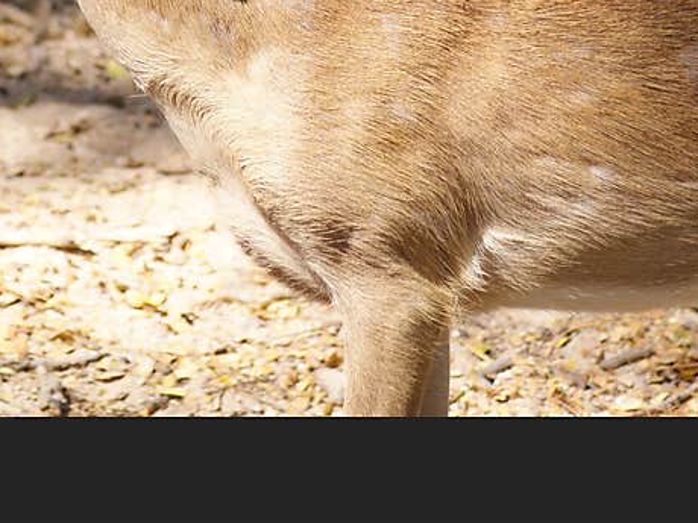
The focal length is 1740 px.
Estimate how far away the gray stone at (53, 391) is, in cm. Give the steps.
Endpoints: (47, 371), (60, 416)
True size ≈ 11.5 cm
Apparent size = √((60 − 47)² + (416 − 371)²) = 47 px
Distance from the camera = focal length × true size ÷ apparent size = 1740 × 11.5 ÷ 47 = 425.7 cm
